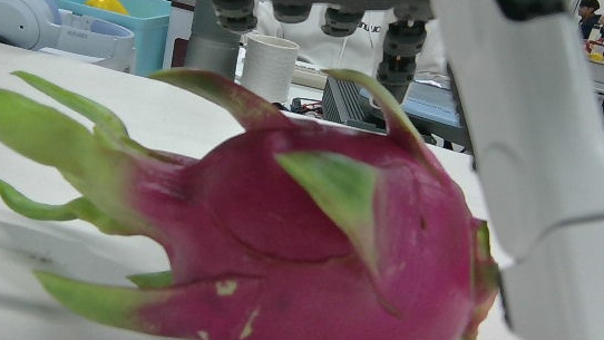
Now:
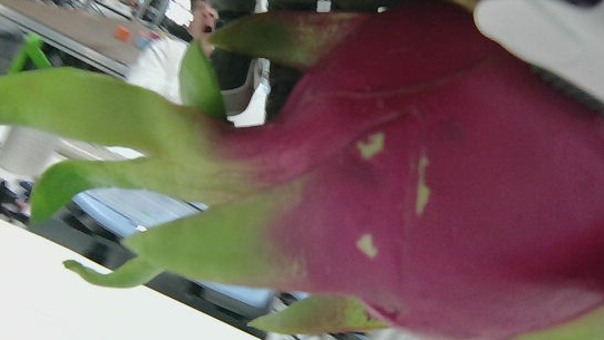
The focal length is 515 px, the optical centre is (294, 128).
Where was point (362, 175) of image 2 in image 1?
moved
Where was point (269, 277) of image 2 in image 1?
moved
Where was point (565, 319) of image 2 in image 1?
out of view
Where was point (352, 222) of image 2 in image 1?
moved
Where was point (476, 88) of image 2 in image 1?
moved
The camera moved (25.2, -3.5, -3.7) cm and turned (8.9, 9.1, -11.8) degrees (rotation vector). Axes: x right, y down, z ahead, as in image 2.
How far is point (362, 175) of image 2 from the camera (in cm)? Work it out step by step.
In image 1: it moved, so can't triangulate
Depth by eye ≈ 9.6 cm
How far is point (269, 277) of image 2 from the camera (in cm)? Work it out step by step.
In image 1: it moved, so can't triangulate
Depth by eye ≈ 10.8 cm
